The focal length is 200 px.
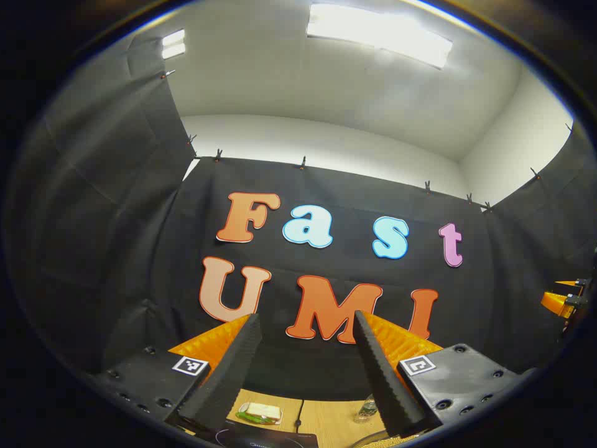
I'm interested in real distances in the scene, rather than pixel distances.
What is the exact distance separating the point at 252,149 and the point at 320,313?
167.6cm

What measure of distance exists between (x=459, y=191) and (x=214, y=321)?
2254 mm

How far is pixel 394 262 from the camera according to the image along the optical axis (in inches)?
27.84

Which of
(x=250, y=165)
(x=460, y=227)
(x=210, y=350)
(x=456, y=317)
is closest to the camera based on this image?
(x=210, y=350)

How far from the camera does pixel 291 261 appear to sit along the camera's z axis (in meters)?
0.730

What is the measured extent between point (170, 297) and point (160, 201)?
1.522 ft

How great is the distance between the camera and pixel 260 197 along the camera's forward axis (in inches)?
34.68

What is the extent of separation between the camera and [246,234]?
0.790 meters

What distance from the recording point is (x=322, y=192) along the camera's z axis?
35.73 inches

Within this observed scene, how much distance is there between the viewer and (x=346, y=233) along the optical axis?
2.610 feet

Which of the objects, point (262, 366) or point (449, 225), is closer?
point (262, 366)

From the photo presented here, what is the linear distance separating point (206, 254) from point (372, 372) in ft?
2.645

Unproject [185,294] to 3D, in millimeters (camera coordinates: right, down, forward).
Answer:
(-458, 319, 663)

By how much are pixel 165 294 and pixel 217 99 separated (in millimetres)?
2384

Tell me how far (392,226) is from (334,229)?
0.258 metres

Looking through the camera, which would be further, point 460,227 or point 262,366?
point 460,227

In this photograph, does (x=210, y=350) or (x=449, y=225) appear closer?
(x=210, y=350)

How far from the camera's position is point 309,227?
803 mm

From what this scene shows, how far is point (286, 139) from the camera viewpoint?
1793mm

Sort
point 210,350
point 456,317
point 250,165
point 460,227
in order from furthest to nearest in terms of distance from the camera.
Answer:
point 250,165
point 460,227
point 456,317
point 210,350

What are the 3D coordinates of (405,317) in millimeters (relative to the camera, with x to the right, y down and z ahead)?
(398, 392, 586)

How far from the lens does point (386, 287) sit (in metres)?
0.660

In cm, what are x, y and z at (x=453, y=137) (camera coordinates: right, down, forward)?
(194.4, -126.7, 170.4)
